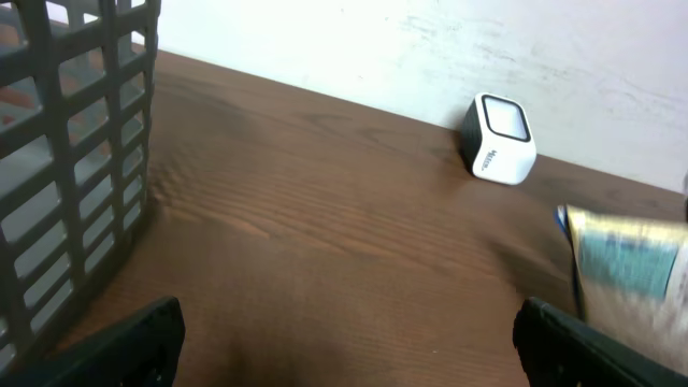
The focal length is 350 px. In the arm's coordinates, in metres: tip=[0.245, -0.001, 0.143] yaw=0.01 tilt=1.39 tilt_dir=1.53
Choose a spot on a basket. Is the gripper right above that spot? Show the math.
Basket: pixel (77, 43)
Where the gripper would land: below the picture
Gap right in the picture ≈ -0.107 m
Gap up in the picture ≈ 0.077 m
Picture right, in the arm's axes = (cos(yaw), sin(yaw)) = (cos(0.01), sin(0.01)) = (1.000, 0.010)
Picture up, in the arm's axes = (-sin(yaw), cos(yaw)) = (-0.010, 1.000)
Move = gap right * picture right + gap up * picture up = -0.107 * (1.000, 0.010) + 0.077 * (-0.010, 1.000) = (-0.108, 0.076) m
Target = tip + move = (0.245, -0.001) + (-0.108, 0.076) = (0.137, 0.075) m
Length of the move = sqrt((-0.108)^2 + 0.076^2) = 0.132 m
Lined up (within 0.02 m)? 0.132 >= 0.02, so no
